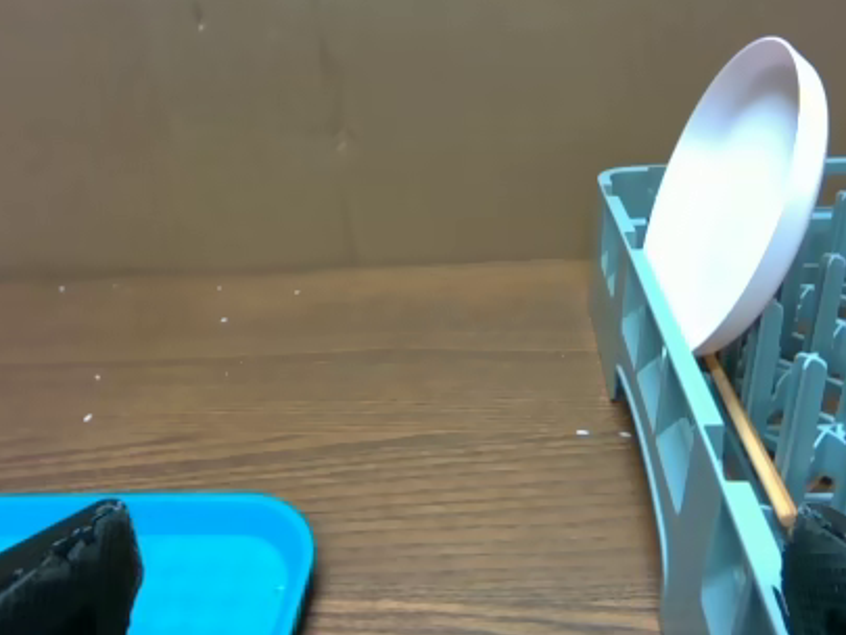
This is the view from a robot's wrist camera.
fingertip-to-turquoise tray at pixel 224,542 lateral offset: left by 12.0 cm
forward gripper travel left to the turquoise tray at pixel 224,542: 18.6 cm
